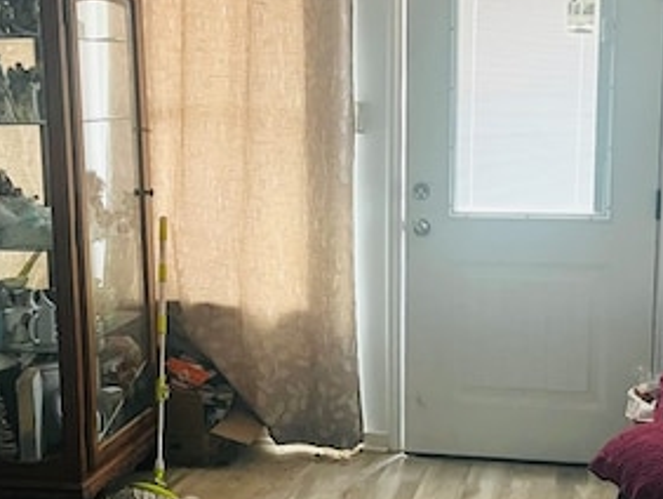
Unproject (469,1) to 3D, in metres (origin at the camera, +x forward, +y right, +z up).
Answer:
(3.95, 0.48, 0.87)

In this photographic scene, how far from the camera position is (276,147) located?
13.4 feet

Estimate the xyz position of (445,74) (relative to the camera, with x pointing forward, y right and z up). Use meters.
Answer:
(3.99, 0.41, 0.62)

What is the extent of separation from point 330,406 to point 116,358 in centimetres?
86

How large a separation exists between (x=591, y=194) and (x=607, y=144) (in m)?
0.18

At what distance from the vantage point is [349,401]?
4161 mm

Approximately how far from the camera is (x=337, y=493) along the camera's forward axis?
3.85 m

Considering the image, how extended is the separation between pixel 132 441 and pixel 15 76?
1264 millimetres

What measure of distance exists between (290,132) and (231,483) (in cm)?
126

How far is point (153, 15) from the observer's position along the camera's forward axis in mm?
4132

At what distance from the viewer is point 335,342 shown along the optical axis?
4.13 meters

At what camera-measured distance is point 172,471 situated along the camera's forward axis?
4101mm

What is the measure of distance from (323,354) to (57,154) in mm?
1307

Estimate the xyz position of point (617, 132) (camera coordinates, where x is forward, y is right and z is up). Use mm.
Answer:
(3885, 990, 403)

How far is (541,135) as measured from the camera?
396 cm

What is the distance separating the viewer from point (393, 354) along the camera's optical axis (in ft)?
13.8

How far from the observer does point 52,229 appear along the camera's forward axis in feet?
11.1

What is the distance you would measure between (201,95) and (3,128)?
907 millimetres
